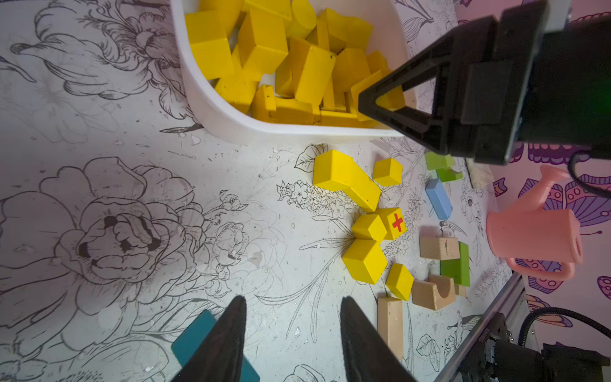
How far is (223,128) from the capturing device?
0.146 meters

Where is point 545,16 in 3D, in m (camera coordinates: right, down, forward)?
(0.101, -0.065, 0.086)

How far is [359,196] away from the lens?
0.246m

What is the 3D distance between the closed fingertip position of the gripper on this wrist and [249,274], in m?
0.094

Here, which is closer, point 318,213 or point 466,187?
point 318,213

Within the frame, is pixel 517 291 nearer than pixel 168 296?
No

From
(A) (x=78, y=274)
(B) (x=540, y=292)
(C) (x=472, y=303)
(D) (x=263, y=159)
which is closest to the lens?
(A) (x=78, y=274)

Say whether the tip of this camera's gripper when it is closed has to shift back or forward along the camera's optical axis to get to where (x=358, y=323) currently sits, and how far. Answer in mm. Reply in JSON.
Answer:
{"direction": "back", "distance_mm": 21}

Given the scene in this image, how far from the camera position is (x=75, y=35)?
13.9 cm

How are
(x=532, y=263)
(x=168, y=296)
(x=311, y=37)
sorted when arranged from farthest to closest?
1. (x=532, y=263)
2. (x=311, y=37)
3. (x=168, y=296)

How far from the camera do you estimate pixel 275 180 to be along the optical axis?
0.205 meters

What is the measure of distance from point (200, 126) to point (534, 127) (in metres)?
0.212

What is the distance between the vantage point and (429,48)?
126 mm

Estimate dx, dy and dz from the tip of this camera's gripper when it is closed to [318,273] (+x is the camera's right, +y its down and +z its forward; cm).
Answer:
(2.3, 3.1, 12.2)

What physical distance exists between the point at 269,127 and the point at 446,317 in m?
0.401

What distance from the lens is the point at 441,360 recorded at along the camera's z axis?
0.316 meters

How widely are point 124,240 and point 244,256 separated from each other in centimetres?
8.2

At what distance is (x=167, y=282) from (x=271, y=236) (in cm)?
8.4

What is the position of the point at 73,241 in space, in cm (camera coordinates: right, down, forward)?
(-13.1, 3.0, 12.6)

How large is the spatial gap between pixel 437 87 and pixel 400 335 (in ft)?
0.829

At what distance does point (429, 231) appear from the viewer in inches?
13.65

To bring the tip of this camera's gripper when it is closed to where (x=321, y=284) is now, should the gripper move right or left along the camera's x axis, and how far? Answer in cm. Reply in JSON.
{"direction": "right", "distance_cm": 2.7}

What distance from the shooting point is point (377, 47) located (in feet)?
0.880

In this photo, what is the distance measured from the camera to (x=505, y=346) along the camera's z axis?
36.3cm

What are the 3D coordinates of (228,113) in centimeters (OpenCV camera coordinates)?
(-3.7, -3.9, 11.9)

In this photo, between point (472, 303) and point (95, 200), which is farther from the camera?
point (472, 303)

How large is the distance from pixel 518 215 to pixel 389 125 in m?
0.499
